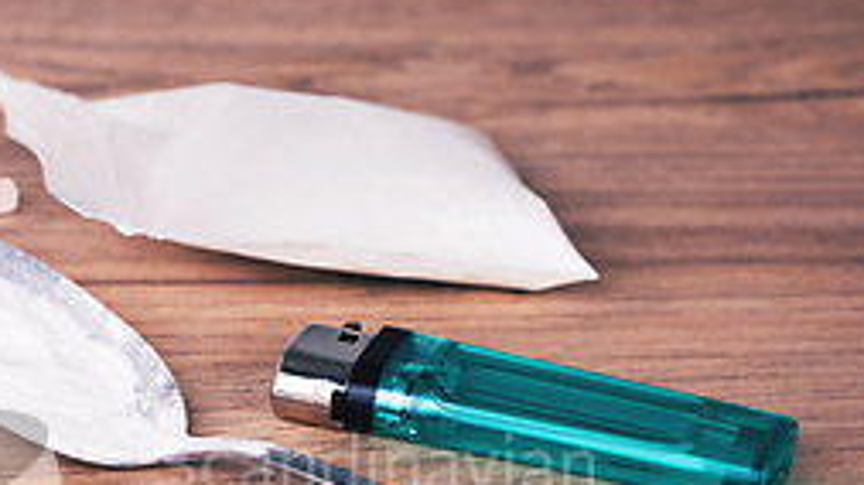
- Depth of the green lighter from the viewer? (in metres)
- Approximately 0.380 m.
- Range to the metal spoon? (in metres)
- Its depth is about 0.384 m.
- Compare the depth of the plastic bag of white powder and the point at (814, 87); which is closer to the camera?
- The plastic bag of white powder, I think.
